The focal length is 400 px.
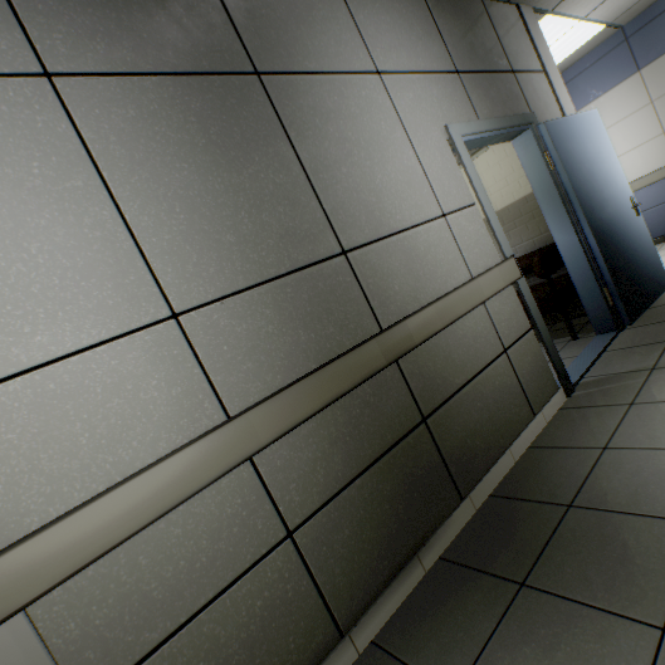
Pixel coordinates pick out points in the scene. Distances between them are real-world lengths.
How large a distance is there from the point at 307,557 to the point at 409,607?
1.81 ft

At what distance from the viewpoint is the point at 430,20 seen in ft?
10.0

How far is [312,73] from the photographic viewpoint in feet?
7.54

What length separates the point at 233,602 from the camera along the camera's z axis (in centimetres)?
151

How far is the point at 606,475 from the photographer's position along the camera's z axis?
6.32 ft

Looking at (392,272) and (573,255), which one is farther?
(573,255)

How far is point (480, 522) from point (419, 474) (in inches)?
16.9

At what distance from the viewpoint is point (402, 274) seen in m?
2.32

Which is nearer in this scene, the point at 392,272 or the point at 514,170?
the point at 392,272

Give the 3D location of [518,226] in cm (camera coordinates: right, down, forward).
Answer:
(231, -130, 482)

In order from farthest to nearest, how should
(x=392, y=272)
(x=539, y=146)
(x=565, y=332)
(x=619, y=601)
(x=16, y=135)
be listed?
(x=565, y=332) > (x=539, y=146) > (x=392, y=272) > (x=16, y=135) > (x=619, y=601)

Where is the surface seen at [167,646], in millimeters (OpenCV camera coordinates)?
(-547, 1056, 1384)

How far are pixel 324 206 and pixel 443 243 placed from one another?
88 cm

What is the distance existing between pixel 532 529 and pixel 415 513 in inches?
21.9

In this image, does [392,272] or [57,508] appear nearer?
[57,508]

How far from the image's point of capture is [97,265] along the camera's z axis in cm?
154

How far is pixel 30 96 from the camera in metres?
1.55

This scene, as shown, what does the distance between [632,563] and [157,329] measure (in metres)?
2.00

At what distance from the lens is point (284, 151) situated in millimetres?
2082

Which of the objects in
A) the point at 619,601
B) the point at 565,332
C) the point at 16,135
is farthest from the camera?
the point at 565,332

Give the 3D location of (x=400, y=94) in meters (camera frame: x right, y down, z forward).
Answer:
(0.46, -1.58, 2.67)

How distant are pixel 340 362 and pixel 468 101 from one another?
2504 millimetres

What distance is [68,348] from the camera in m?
1.44
